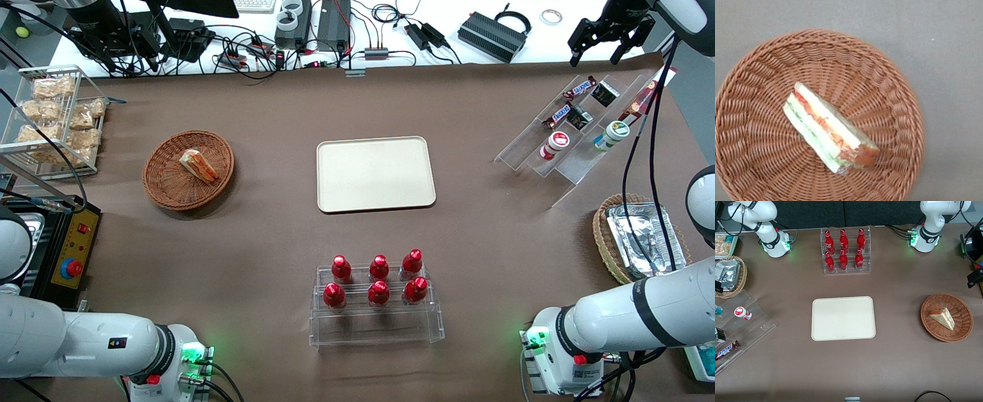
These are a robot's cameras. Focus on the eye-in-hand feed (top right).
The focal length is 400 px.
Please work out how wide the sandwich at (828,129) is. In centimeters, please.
around 5.3 centimeters

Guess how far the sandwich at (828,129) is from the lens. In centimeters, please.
around 49.6 centimeters

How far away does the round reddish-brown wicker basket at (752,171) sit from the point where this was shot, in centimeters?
around 59.8 centimeters

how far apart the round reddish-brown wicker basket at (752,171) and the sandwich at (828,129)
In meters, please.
around 0.169 meters

